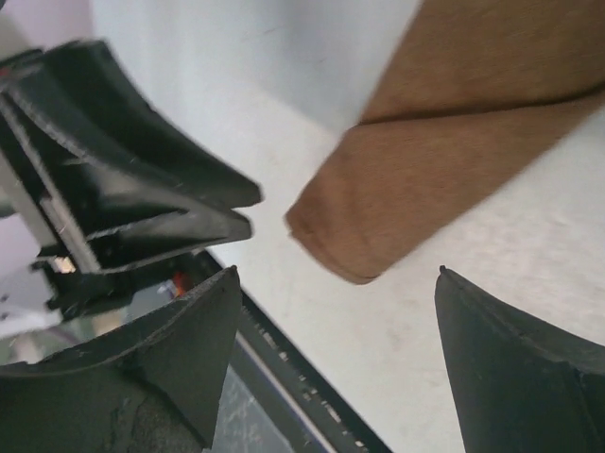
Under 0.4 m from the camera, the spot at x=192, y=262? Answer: no
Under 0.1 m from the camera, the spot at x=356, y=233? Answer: no
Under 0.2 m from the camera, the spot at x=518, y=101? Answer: yes
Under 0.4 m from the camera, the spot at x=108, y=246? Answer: yes
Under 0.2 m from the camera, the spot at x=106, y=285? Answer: no
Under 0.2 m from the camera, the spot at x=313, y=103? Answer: no
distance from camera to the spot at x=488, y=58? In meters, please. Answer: 0.159 m
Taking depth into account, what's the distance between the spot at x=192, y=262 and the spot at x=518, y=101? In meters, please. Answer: 0.444 m
